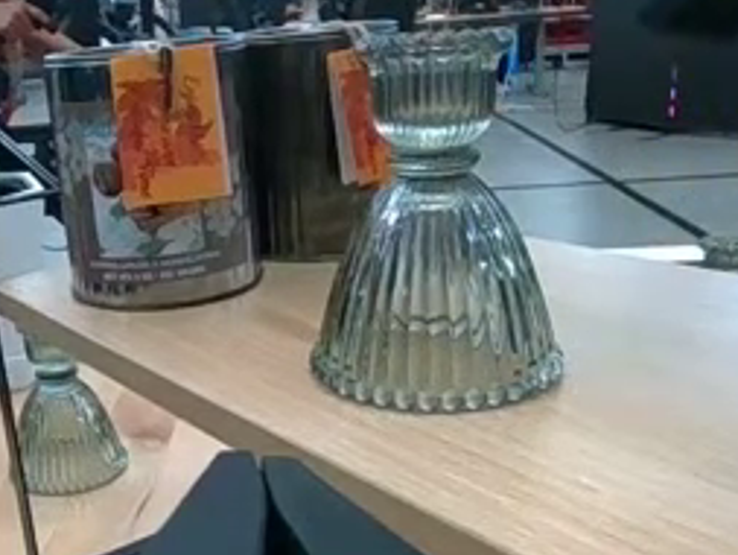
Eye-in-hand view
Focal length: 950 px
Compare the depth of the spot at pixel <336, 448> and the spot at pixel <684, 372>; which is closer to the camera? The spot at pixel <336, 448>
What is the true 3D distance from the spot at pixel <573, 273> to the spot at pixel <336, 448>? ~0.167 m
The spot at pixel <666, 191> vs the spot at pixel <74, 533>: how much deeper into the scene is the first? ~4.022 m
